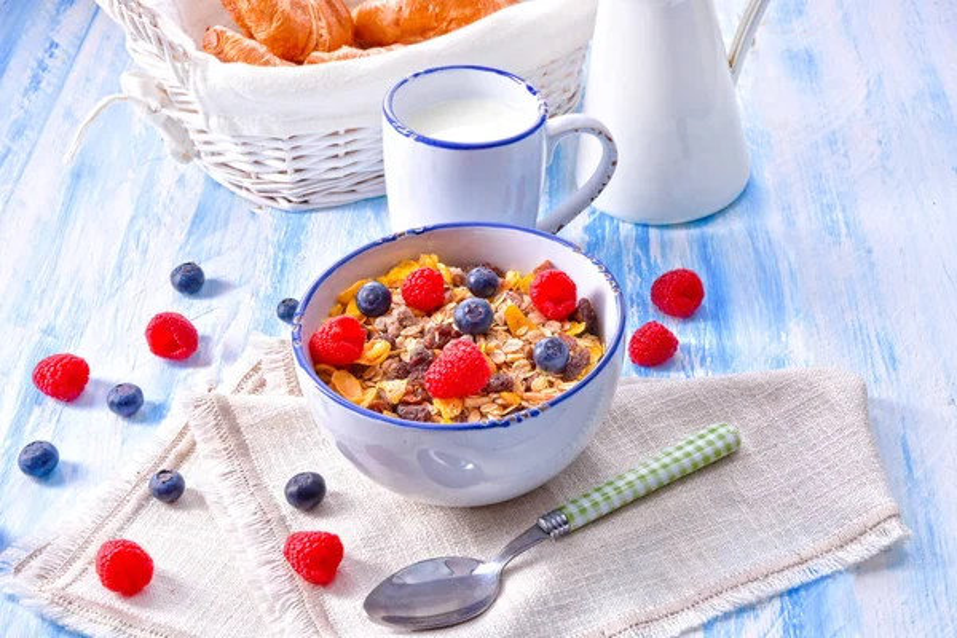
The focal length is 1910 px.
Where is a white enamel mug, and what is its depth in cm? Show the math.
Location: (484, 161)
Endpoints: (383, 144), (613, 169)
Span in pixels = √((613 − 383)² + (169 − 144)²) = 231 px
Real span ≈ 11.1 cm
Depth = focal length × real span ÷ span in pixels = 1910 × 11.1 ÷ 231 = 91.8 cm
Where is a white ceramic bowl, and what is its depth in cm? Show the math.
Location: (468, 444)
Endpoints: (330, 434), (624, 310)
Span in pixels = √((624 − 330)² + (434 − 310)²) = 319 px
Real span ≈ 13.0 cm
Depth = focal length × real span ÷ span in pixels = 1910 × 13.0 ÷ 319 = 77.8 cm
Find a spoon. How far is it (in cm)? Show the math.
Location: (482, 581)
Endpoints: (377, 622), (737, 431)
Span in pixels = √((737 − 377)² + (622 − 431)²) = 408 px
Real span ≈ 16.8 cm
Depth = focal length × real span ÷ span in pixels = 1910 × 16.8 ÷ 408 = 78.6 cm
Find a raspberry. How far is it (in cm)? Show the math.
Location: (458, 370)
Endpoints: (429, 391), (484, 354)
Span in pixels = √((484 − 429)² + (391 − 354)²) = 66 px
Real span ≈ 2.6 cm
Depth = focal length × real span ÷ span in pixels = 1910 × 2.6 ÷ 66 = 75.2 cm
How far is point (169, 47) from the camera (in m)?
0.97
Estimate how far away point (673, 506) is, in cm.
81.4
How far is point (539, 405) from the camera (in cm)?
75.8
